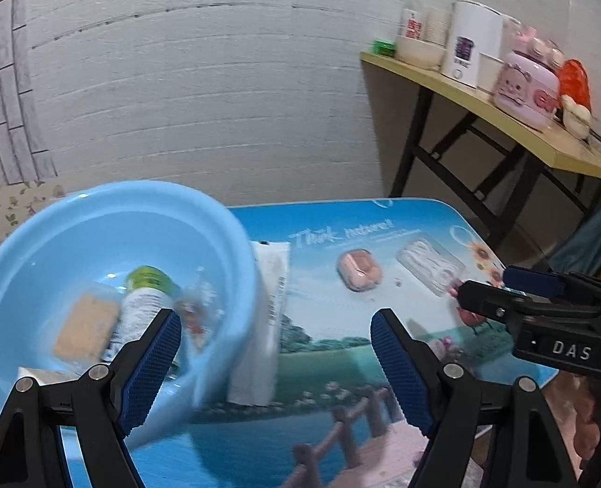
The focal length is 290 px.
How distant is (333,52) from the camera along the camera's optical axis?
0.64m

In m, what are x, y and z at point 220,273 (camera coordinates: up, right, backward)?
(-0.024, -0.063, -0.221)

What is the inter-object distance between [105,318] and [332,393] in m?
0.22

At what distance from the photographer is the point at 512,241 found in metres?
1.36

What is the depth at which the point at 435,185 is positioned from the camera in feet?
3.50

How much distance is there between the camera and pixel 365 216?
1.358ft

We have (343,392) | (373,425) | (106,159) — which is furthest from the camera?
(106,159)

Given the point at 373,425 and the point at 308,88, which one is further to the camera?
the point at 308,88

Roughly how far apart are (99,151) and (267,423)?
0.80 m

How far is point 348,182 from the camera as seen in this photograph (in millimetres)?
960

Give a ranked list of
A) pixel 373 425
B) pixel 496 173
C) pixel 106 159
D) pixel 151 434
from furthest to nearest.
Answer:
pixel 106 159 → pixel 496 173 → pixel 373 425 → pixel 151 434

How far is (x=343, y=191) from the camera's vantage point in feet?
3.22

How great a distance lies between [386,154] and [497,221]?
0.49 metres

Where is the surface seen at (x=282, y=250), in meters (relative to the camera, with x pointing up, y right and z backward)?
(-0.007, -0.020, -0.327)

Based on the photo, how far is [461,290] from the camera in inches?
6.50

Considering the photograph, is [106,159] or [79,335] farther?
[106,159]

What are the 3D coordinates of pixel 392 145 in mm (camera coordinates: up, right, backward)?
(329, 316, -899)

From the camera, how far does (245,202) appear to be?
35.53 inches

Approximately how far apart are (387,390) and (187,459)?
0.17 meters

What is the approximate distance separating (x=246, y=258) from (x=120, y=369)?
0.13 metres

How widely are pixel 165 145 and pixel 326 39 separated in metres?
0.52

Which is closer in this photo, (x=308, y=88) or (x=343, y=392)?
(x=343, y=392)

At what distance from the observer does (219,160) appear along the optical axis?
2.547ft
